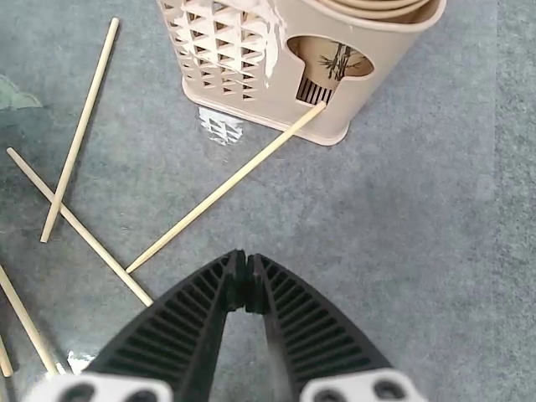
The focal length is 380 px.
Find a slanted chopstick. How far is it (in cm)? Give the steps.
Position in the image: (227, 188)
Opposite edges: (127, 272), (324, 103)
Span in pixels = sqrt((324 - 127)^2 + (272 - 103)^2) = 260 px
Physical span ≈ 19.1 cm
Depth = focal length * physical span / span in pixels = 380 * 19.1 / 260 = 27.9 cm
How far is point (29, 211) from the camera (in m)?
0.289
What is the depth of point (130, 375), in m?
0.079
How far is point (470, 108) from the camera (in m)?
0.338
